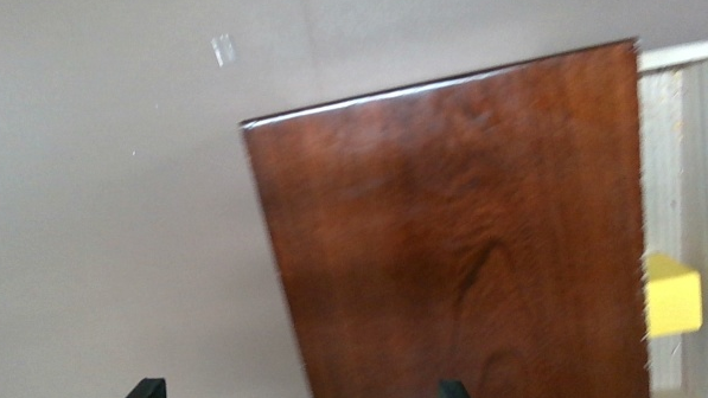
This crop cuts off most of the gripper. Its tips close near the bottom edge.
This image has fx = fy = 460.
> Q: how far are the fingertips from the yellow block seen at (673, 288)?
It's 34.0cm.
